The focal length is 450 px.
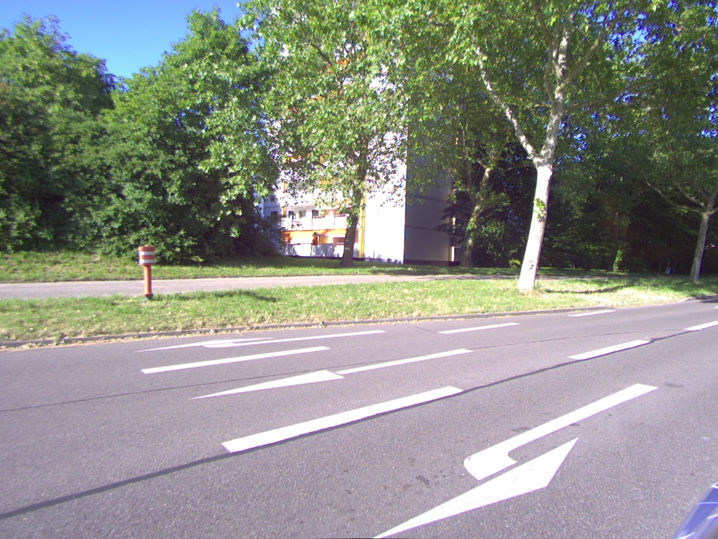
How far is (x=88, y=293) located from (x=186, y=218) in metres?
7.61

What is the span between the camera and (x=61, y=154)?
54.5 ft

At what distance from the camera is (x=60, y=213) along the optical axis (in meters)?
17.1

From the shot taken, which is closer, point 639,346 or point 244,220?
point 639,346

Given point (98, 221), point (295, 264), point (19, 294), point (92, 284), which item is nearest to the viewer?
point (19, 294)

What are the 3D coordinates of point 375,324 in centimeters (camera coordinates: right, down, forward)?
(39, 124, 1050)

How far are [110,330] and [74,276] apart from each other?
728 centimetres

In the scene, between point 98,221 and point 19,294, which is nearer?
point 19,294

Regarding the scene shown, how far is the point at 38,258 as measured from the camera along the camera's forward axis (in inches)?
593

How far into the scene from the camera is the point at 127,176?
54.7 ft

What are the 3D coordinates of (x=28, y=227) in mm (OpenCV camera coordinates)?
(-11264, -1358, 15435)

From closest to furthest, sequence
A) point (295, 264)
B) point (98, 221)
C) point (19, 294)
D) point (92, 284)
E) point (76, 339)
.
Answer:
1. point (76, 339)
2. point (19, 294)
3. point (92, 284)
4. point (98, 221)
5. point (295, 264)

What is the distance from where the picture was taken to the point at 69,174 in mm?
16707

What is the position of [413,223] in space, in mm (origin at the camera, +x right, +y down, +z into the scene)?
(4943, -3948, 39914)

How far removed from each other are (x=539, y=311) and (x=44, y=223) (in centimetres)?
1733

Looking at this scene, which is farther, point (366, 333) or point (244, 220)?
point (244, 220)

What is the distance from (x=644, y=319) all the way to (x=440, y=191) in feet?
103

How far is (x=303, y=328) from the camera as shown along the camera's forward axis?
9730 mm

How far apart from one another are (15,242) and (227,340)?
11.6 meters

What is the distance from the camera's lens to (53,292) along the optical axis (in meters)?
11.3

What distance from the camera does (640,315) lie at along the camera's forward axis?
519 inches

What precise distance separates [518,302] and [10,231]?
1691cm

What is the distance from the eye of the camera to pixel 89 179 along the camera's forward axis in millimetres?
16660
